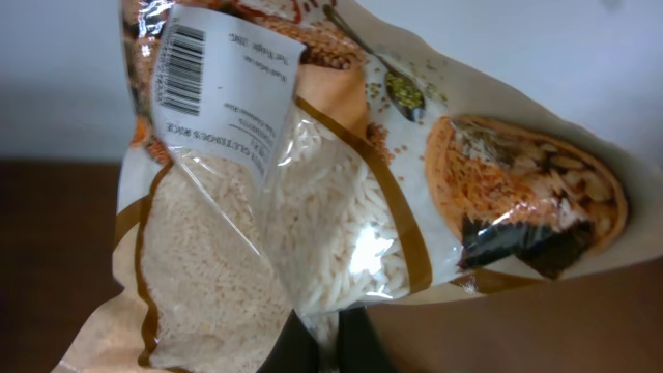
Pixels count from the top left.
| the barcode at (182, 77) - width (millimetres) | 13 |
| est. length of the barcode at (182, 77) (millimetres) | 28 |
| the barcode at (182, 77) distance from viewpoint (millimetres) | 110 |
